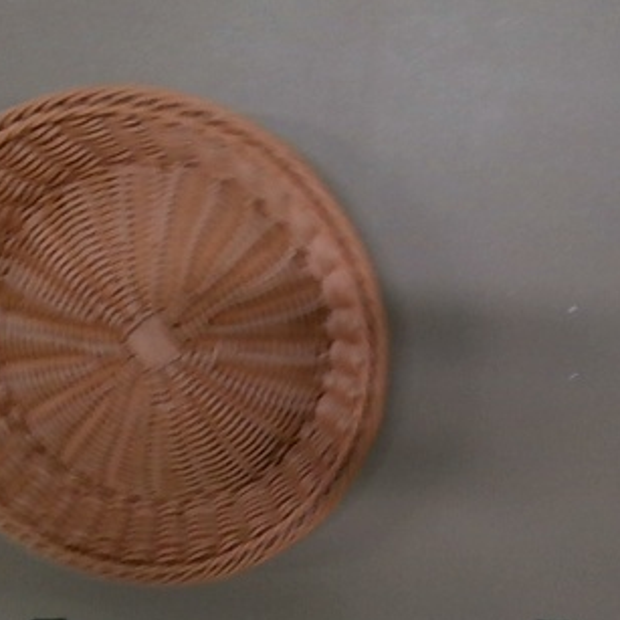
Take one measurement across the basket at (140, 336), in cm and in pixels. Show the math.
Physical span ≈ 28.7 cm
Edges: (137, 87), (137, 580)
Span in pixels = 580 - 87 = 493 px
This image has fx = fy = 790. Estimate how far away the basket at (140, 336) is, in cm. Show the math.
Depth = focal length × physical span / span in pixels = 790 × 28.7 / 493 = 46.0 cm
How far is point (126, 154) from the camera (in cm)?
45.9
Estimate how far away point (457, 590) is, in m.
0.544
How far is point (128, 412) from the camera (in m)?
0.506
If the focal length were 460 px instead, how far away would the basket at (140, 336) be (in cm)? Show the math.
Depth = focal length × physical span / span in pixels = 460 × 28.7 / 493 = 26.8 cm
